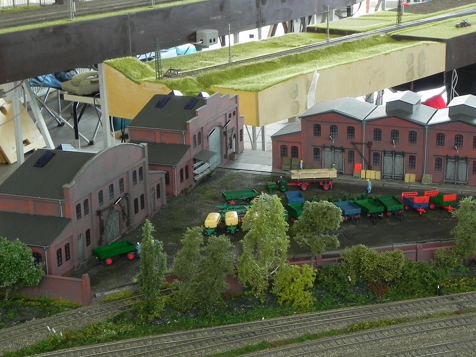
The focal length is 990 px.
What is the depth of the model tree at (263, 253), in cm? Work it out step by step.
Endpoints: (273, 194), (260, 301)
Actual size ≈ 12.0 cm
Size in pixels = √((273 − 260)² + (301 − 194)²) = 108 px
Depth = focal length × actual size / size in pixels = 990 × 12.0 / 108 = 110.0 cm
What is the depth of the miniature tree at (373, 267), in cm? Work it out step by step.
Endpoints: (341, 261), (403, 268)
Actual size ≈ 7.3 cm
Size in pixels = √((403 − 341)² + (268 − 261)²) = 62 px
Depth = focal length × actual size / size in pixels = 990 × 7.3 / 62 = 116.6 cm
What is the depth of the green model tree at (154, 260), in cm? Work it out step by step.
Endpoints: (149, 220), (144, 300)
Actual size ≈ 8.7 cm
Size in pixels = √((149 − 144)² + (300 − 220)²) = 80 px
Depth = focal length × actual size / size in pixels = 990 × 8.7 / 80 = 107.7 cm
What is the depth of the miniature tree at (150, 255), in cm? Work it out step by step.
Endpoints: (150, 220), (144, 300)
Actual size ≈ 8.7 cm
Size in pixels = √((150 − 144)² + (300 − 220)²) = 80 px
Depth = focal length × actual size / size in pixels = 990 × 8.7 / 80 = 107.7 cm
